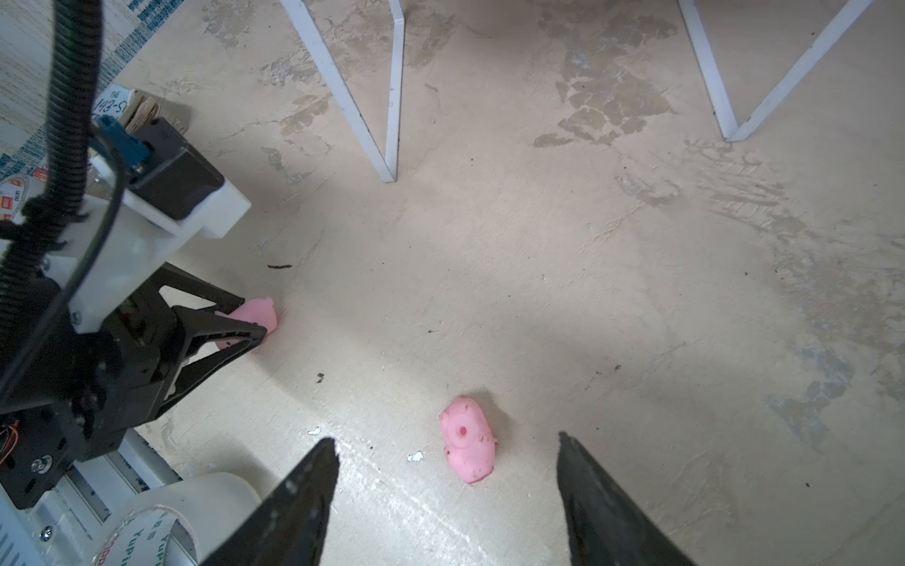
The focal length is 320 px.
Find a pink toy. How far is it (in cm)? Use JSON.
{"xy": [466, 431], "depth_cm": 20.0}
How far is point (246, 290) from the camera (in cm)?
29.0
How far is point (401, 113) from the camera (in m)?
0.322
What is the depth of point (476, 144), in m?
0.294
